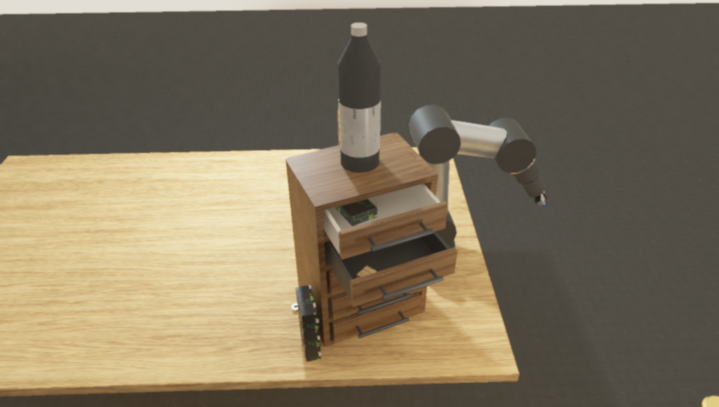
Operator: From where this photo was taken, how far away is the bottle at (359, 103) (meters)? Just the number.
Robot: 1.11
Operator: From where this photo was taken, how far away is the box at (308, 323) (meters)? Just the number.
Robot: 1.26
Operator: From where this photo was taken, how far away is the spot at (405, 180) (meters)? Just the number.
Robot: 1.19
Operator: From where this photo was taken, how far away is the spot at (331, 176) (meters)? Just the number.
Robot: 1.20
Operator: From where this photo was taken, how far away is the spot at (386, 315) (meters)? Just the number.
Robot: 1.39
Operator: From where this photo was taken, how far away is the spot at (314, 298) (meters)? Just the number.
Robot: 1.35
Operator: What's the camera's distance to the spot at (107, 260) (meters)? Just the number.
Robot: 1.64
